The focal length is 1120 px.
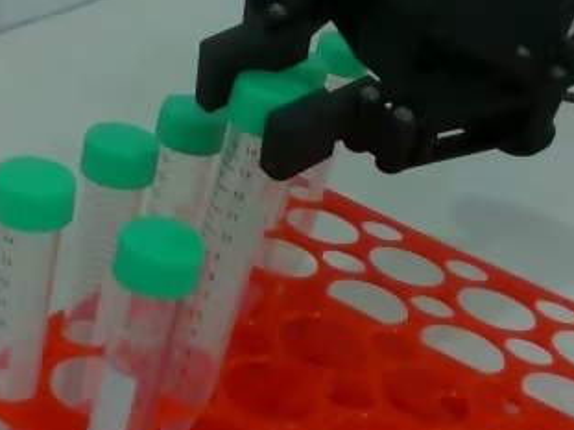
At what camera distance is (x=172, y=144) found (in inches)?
13.02

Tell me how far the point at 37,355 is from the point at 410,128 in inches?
4.52

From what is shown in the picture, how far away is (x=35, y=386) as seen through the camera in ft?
0.988

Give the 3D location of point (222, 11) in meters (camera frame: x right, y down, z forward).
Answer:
(-0.046, -0.143, 0.795)

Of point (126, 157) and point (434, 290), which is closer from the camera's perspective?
point (126, 157)

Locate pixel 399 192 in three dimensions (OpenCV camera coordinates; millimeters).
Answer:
(60, -12, 606)

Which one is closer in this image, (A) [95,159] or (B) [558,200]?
(A) [95,159]

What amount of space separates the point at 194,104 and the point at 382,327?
10.5 cm

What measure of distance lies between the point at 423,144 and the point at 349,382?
0.278 feet

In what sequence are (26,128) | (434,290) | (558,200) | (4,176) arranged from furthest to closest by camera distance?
(558,200), (26,128), (434,290), (4,176)

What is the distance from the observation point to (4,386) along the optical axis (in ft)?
0.963

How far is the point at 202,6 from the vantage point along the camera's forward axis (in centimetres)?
79.7

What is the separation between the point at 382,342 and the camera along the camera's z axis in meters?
0.377

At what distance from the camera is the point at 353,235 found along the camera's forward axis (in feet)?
1.544

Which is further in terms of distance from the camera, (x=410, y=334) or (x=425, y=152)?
(x=410, y=334)

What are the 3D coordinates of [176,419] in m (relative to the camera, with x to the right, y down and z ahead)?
(-0.031, 0.057, 0.310)

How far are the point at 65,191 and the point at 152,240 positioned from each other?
0.091ft

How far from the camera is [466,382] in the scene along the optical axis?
36.9 cm

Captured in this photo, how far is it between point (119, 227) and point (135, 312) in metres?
0.053

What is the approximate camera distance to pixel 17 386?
294mm

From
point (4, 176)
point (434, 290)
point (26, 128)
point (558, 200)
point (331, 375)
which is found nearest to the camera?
point (4, 176)

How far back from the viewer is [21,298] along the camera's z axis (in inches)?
11.04

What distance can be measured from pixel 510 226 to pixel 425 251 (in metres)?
0.172
